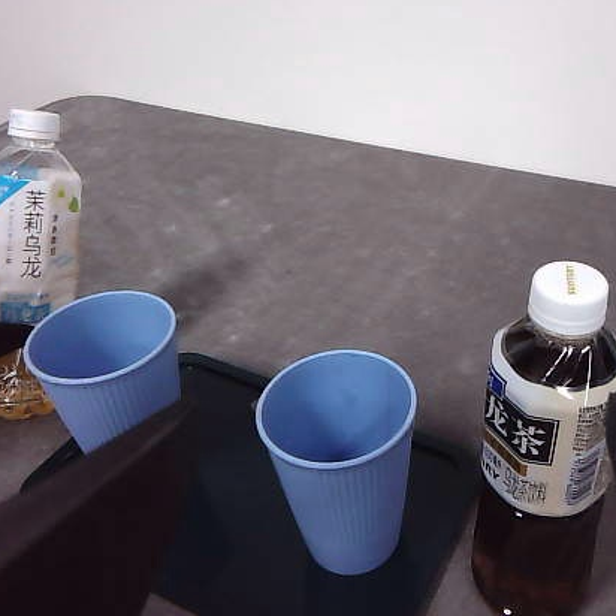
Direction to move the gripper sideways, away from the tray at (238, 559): right.
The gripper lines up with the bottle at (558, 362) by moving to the right.
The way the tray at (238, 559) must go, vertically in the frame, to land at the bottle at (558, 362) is up.
